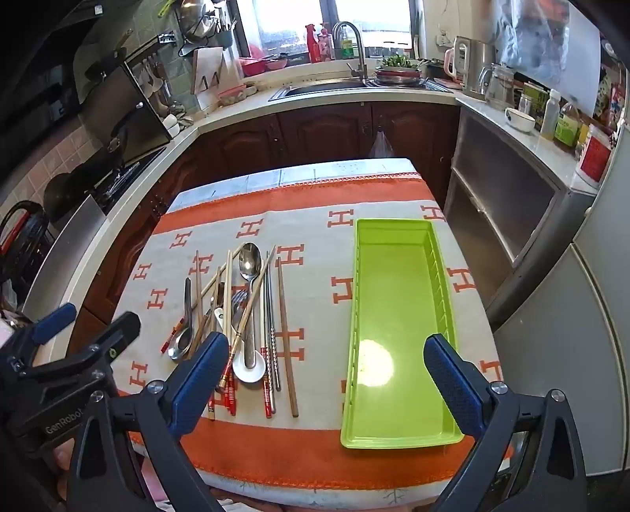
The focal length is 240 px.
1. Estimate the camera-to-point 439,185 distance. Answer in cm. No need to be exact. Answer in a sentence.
Looking through the camera, point 439,185 is about 104 cm away.
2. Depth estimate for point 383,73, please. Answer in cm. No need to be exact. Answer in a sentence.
The distance between the lens and point 383,73 is 81 cm.
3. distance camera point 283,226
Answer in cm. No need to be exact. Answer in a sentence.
The distance between the lens and point 283,226 is 44 cm.
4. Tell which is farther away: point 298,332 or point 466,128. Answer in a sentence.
Comparing point 298,332 with point 466,128, the object at greater depth is point 466,128.
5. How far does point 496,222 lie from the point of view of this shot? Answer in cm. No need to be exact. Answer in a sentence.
Relative to the camera, point 496,222 sits at a depth of 65 cm.
